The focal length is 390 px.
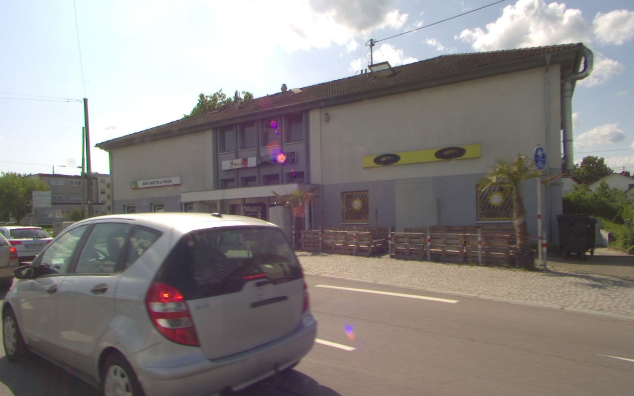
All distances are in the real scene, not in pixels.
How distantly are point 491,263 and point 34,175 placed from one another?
8551 centimetres

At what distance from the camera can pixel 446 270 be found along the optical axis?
10453 millimetres

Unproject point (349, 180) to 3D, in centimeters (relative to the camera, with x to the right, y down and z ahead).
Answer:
(154, -77, 1840)

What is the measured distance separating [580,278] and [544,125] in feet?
24.9

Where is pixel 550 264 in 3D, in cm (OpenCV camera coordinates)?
(645, 177, 1073)

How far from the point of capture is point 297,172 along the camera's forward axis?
20110 millimetres

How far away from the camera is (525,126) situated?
14.8 metres

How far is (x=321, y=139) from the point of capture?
62.8 feet

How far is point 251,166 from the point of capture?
2114 centimetres

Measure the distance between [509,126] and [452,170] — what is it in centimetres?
256

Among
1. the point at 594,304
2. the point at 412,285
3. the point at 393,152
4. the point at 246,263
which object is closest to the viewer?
the point at 246,263

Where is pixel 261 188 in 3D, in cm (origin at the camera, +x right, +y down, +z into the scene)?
(-266, -45, 1841)

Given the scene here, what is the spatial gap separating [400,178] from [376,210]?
5.81 feet

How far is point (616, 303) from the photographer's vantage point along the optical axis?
6.71 meters

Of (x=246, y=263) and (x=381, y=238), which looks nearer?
(x=246, y=263)

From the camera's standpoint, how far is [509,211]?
1516 centimetres

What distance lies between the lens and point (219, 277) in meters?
4.32

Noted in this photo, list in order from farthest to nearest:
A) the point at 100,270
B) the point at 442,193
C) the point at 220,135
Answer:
1. the point at 220,135
2. the point at 442,193
3. the point at 100,270

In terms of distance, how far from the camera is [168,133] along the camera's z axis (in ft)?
79.5

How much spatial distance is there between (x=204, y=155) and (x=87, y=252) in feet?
68.4

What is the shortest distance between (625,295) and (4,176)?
288 ft

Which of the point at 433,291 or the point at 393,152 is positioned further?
the point at 393,152

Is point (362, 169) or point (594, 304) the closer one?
point (594, 304)
